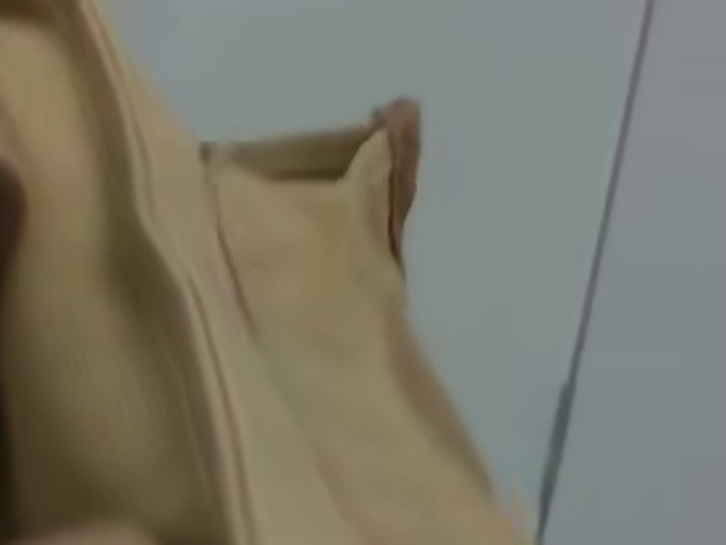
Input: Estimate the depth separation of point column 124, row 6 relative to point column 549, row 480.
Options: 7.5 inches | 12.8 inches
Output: 7.5 inches
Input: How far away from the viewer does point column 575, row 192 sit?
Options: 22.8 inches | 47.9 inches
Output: 22.8 inches
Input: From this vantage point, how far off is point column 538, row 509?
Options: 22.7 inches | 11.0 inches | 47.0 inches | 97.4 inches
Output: 22.7 inches
